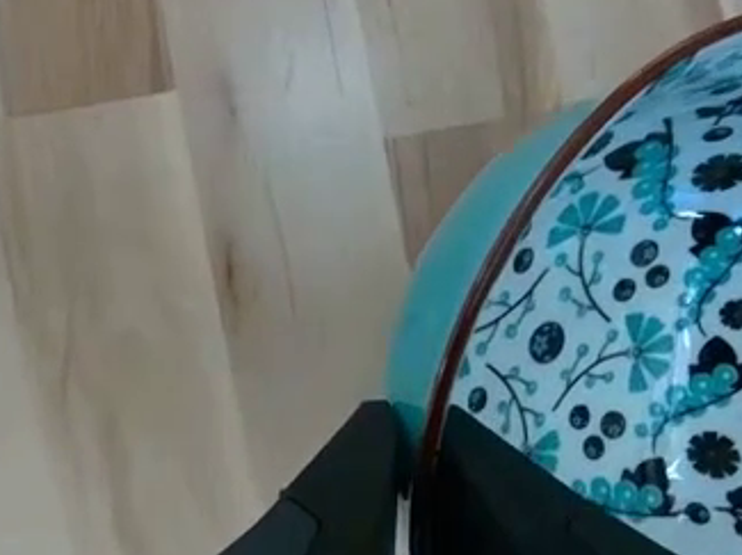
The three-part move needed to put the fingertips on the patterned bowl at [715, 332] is 61 mm to the right, 3 mm up and 39 mm forward.
